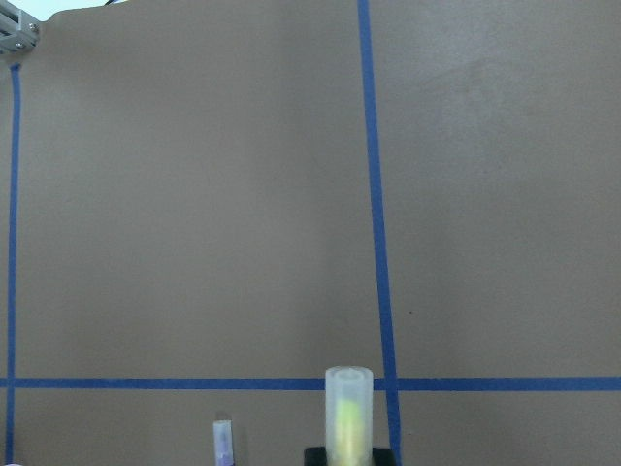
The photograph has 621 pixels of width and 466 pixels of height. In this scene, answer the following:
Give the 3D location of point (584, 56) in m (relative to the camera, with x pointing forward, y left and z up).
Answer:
(0.354, -0.218, 0.139)

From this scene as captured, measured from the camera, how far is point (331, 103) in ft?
1.336

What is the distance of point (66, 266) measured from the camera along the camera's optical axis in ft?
1.526

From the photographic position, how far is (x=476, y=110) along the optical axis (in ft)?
1.220

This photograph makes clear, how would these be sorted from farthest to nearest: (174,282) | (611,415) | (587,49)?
(174,282) → (587,49) → (611,415)

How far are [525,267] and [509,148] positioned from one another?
0.097 m

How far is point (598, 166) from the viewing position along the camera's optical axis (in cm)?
34.3

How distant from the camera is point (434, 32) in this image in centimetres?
38.9

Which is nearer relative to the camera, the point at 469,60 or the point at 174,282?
the point at 469,60

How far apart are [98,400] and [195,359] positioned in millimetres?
113

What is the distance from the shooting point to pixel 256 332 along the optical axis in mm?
401

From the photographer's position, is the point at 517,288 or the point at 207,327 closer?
the point at 517,288

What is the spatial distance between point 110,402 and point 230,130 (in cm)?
28.8

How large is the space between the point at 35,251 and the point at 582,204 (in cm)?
52.3

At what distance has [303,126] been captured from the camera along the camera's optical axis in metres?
0.412

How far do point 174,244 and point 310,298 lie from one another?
0.479 ft

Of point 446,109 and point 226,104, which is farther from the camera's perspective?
point 226,104

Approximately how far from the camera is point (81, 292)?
1.497 ft

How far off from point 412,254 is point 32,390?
0.408 meters

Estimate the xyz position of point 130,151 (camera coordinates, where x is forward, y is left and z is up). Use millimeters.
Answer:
(460, 185, 82)

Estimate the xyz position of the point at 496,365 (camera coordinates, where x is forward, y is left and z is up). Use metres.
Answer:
(0.347, -0.144, -0.104)

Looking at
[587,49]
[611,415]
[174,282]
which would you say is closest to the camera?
[611,415]

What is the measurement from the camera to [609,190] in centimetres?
33.9
